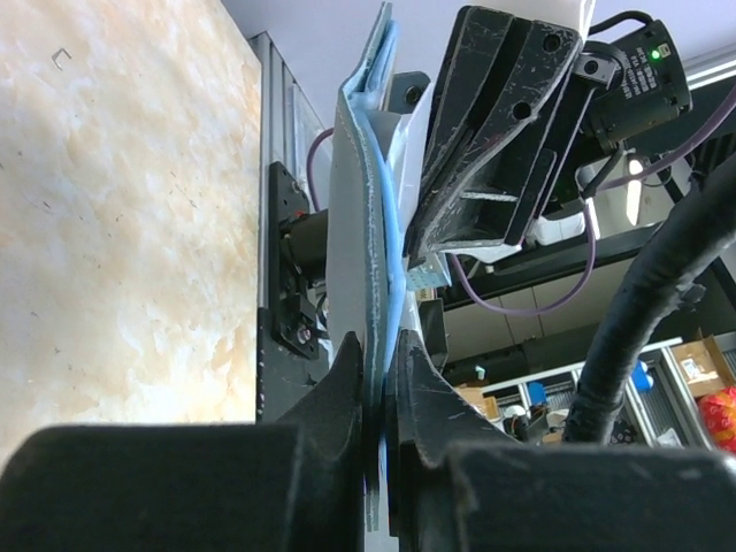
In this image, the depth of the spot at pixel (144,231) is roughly 29.2 centimetres.
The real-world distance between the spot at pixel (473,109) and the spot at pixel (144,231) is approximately 19.7 centimetres.
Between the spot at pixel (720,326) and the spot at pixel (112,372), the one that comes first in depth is the spot at pixel (112,372).
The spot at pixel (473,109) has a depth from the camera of 21.8 centimetres.
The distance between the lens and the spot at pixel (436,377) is 11.0 centimetres.
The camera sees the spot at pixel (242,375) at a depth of 34.5 centimetres.
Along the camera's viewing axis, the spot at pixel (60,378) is 21.2 centimetres out.
